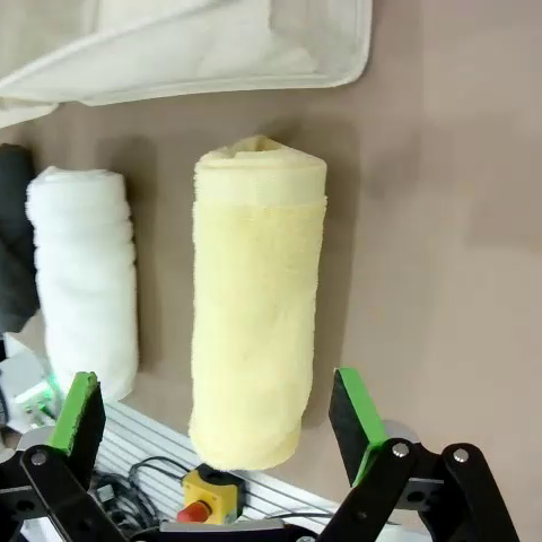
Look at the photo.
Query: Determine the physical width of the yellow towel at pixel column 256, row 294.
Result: Just about 74 millimeters.
